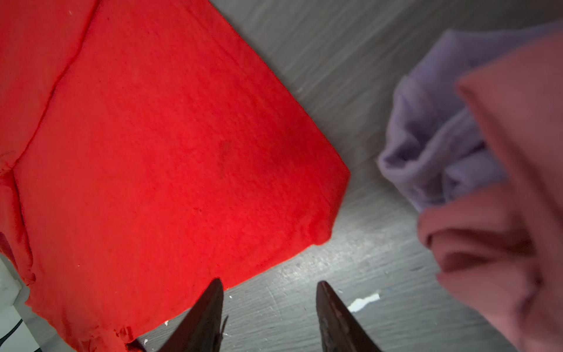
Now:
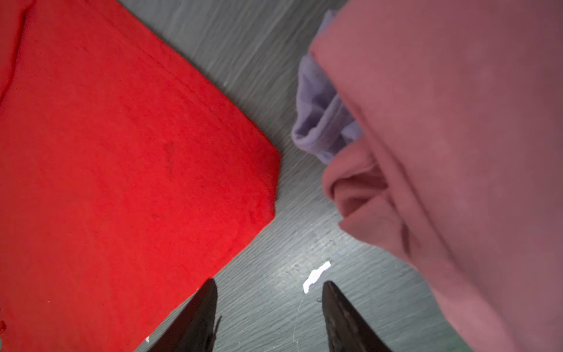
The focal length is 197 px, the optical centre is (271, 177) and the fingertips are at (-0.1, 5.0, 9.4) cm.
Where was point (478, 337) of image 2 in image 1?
out of view
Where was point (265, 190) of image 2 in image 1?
[326, 209]
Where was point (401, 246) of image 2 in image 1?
[515, 320]
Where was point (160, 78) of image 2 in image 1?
[230, 74]
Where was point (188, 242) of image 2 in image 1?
[226, 242]
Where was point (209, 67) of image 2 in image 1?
[286, 70]
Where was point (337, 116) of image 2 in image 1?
[443, 152]
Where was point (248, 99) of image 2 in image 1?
[322, 110]
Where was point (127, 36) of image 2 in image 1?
[203, 26]
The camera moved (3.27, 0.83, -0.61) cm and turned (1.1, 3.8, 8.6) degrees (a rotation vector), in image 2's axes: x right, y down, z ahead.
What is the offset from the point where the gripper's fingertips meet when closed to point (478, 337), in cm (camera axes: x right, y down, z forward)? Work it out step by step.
In image 1: out of view, so can't triangulate
Estimated depth ≈ 8.5 cm
Right of the camera ≈ 9.0 cm
Down from the camera ≈ 6.4 cm
From the fingertips = (right, down, depth) − fingertips = (9.0, 6.4, 8.5) − (-0.1, 5.0, 9.4) = (9.1, 1.4, -0.9) cm
Would closing now pinch that exact spot? no
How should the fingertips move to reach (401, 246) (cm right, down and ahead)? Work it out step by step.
In image 1: (515, 320)
Lens distortion: small
Corrected for the turn = (515, 320) rotated by (-1.1, -3.8, -8.6) degrees = (504, 280)
Shift in x = 504 − 401 = 103 px
Pixels from centre = 504 − 271 = 233 px
Depth = (focal length × move right − pixels from centre × move ahead) / shift = (197 × 3.27 − 233 × (-0.61)) / 103 = (644.19 − (-142.13)) / 103 = 786.32 / 103 = 7.6 cm
Right of the camera ≈ 5.1 cm
Down from the camera ≈ 2.5 cm
From the fingertips = (right, down, depth) − fingertips = (5.1, 2.5, 7.6) − (-0.1, 5.0, 9.4) = (5.2, -2.5, -1.8) cm
Would closing now pinch that exact spot? no
